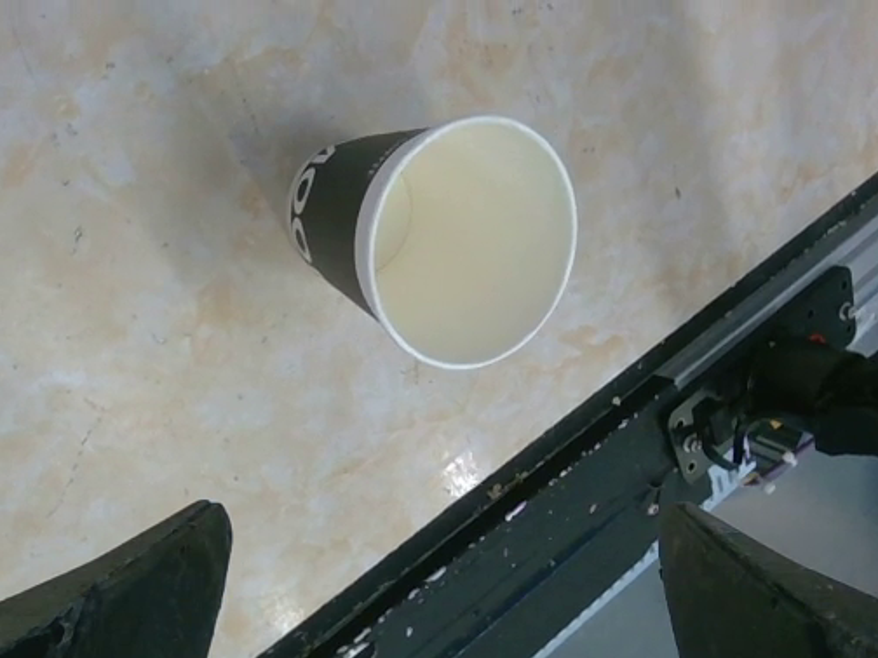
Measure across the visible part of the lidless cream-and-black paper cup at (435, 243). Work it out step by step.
Real size ≈ 8.4 cm
Edges: (415, 129), (459, 368)
Size in the image = √((459 - 415)² + (368 - 129)²) = 243 px
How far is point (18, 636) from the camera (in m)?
0.079
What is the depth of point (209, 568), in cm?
13.6
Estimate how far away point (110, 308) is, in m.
0.311
